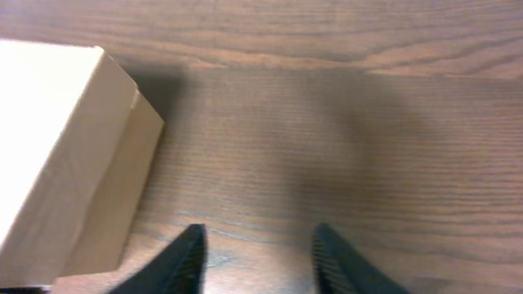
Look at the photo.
[request] how far the box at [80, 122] from gripper fingers
(in mm)
[reply] About 123 mm straight-line.
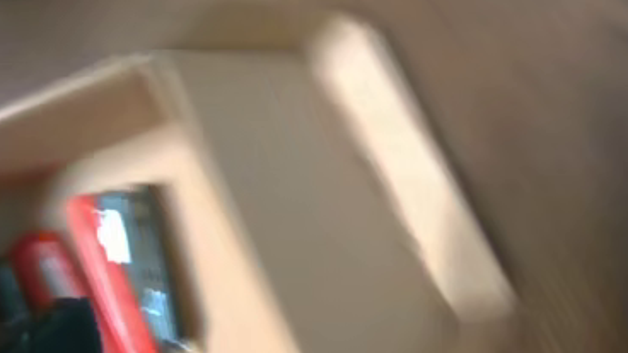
[request] how far the box at [338, 266] from gripper fingers
(in mm)
[reply] About 197 mm straight-line.
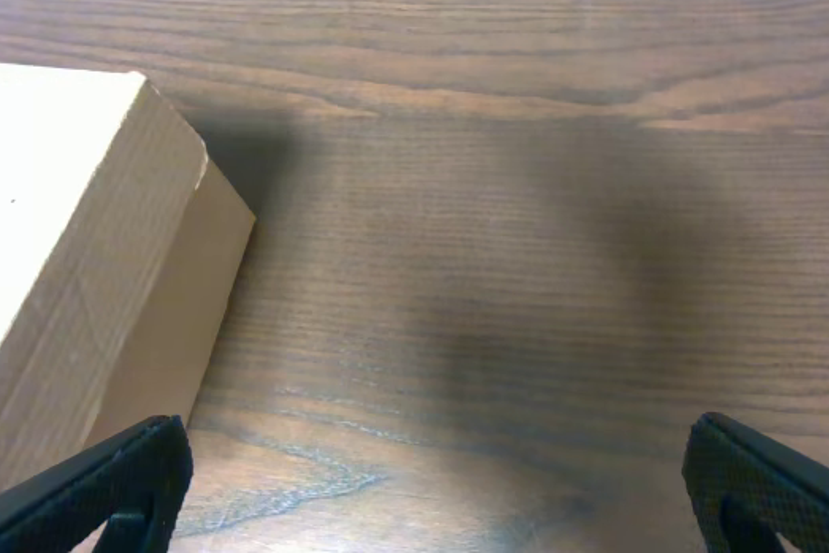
[request] how far the box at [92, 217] from gripper fingers
(in mm)
[reply] About 124 mm straight-line.
